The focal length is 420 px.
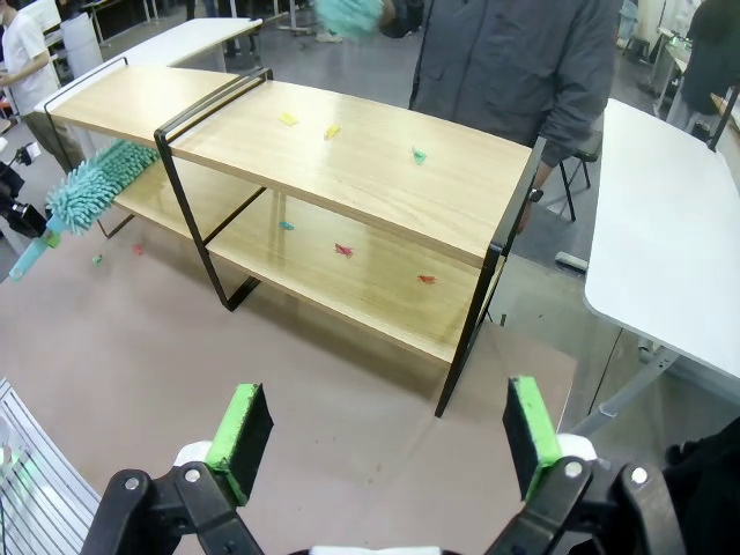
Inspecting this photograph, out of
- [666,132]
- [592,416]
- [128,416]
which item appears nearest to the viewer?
[128,416]

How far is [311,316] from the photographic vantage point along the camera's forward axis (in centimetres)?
71.5

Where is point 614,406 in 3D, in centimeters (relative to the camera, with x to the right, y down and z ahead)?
(65.0, 32.2, 95.3)

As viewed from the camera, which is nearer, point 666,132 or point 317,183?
point 317,183

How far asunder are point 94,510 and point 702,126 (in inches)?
108.05

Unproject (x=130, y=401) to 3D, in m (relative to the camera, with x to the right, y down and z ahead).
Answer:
(-0.401, 0.193, 0.599)

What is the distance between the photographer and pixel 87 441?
54.6 centimetres

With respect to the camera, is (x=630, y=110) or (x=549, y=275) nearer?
(x=630, y=110)

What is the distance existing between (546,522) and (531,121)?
0.786 metres

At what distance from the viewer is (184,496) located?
8.5 cm

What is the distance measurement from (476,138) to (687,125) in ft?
8.714

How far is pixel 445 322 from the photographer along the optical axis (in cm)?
52.0

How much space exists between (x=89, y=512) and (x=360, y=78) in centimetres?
316.6

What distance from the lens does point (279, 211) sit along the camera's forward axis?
65.1 cm

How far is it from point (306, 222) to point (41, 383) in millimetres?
599

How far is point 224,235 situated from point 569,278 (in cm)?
168.1

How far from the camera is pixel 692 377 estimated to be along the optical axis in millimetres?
1409

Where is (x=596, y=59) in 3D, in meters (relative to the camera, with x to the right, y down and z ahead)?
(0.382, -0.384, 0.564)

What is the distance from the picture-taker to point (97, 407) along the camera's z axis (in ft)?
1.920

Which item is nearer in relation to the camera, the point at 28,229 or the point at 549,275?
the point at 28,229

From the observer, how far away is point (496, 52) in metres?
0.642

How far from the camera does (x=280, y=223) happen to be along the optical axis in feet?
2.068

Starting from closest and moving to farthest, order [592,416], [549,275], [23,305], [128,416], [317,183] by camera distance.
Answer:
[317,183], [128,416], [23,305], [592,416], [549,275]
